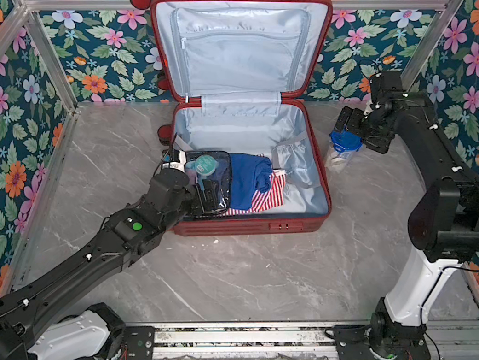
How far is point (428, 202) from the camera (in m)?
0.52
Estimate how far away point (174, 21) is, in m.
0.81
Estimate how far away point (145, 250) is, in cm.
57.3
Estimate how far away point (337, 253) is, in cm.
88.9
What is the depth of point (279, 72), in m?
1.00
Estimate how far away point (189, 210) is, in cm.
69.7
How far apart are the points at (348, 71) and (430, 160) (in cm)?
66.9
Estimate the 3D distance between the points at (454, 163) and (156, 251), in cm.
69.8
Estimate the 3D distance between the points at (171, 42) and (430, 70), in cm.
81.8
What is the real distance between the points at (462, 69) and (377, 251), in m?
0.55
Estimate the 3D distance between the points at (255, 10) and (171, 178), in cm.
43.6
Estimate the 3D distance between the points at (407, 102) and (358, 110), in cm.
19.3
